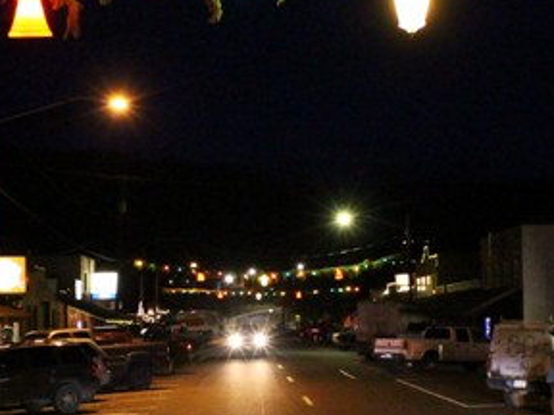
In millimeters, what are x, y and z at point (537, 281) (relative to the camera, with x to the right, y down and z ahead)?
(12211, 3514, 57793)

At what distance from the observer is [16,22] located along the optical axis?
1357 centimetres

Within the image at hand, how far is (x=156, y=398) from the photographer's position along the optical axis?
3310 centimetres

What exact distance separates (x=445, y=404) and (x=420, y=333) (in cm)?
2240

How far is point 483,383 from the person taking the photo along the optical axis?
40108 mm

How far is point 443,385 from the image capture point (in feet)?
127

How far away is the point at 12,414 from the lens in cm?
2928

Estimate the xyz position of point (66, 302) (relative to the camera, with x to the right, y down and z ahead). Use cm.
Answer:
(-1158, 523, 6655)

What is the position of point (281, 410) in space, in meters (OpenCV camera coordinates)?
(0.11, 4.63, 27.63)

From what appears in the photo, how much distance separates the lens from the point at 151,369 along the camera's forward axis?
38.1 meters

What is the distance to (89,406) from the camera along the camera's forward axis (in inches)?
1209

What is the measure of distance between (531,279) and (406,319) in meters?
8.14

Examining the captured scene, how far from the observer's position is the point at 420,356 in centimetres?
5074

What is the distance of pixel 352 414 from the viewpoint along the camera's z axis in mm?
26515
